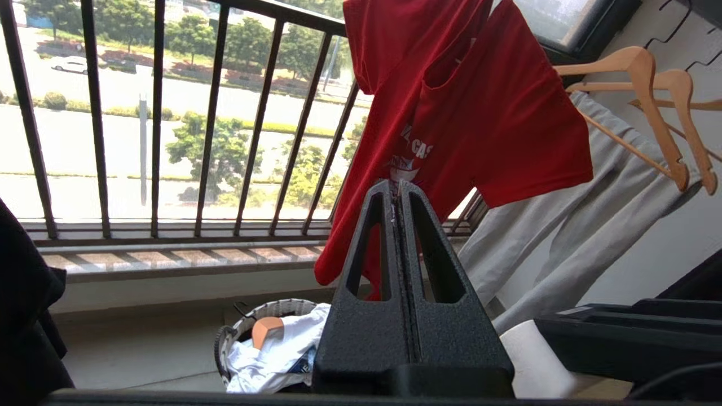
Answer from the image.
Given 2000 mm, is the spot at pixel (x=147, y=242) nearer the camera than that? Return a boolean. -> true
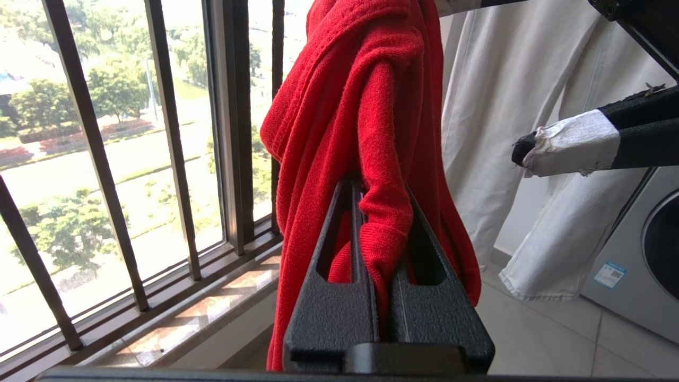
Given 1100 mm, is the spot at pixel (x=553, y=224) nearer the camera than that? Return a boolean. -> true
